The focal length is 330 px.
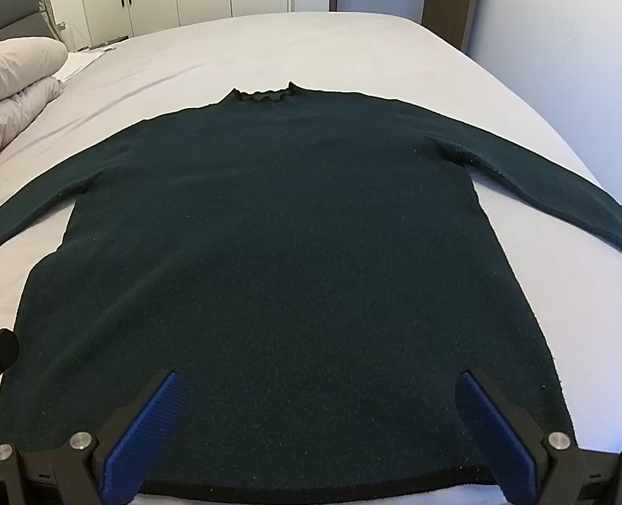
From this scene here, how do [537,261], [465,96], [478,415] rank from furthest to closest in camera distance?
1. [465,96]
2. [537,261]
3. [478,415]

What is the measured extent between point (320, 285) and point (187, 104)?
465 mm

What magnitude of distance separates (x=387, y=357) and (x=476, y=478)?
0.362 feet

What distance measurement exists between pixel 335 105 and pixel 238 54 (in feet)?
1.58

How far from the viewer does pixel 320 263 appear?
278 mm

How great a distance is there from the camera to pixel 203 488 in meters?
0.16

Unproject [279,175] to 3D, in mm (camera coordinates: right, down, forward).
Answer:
(-35, -86, 361)

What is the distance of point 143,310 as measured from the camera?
248 millimetres

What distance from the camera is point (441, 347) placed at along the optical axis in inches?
8.84

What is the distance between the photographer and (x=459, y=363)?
8.46 inches

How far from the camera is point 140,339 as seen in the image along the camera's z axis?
23.0 cm

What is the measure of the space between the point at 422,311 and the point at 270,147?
0.900 ft

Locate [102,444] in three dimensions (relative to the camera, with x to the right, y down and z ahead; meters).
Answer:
(-0.056, 0.049, 0.063)

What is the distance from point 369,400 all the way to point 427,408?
4.1 cm

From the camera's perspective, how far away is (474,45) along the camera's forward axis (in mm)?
1780

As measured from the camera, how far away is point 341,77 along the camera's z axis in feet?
1.99

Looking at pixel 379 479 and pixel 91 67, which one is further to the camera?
pixel 91 67

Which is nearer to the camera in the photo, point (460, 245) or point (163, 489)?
point (163, 489)

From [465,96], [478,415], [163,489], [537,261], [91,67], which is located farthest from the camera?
[91,67]

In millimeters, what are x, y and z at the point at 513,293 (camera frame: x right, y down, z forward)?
(176, 33, 247)

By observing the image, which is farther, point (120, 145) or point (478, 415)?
point (120, 145)

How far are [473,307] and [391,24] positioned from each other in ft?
4.12

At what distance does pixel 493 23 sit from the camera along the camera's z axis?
4.941ft
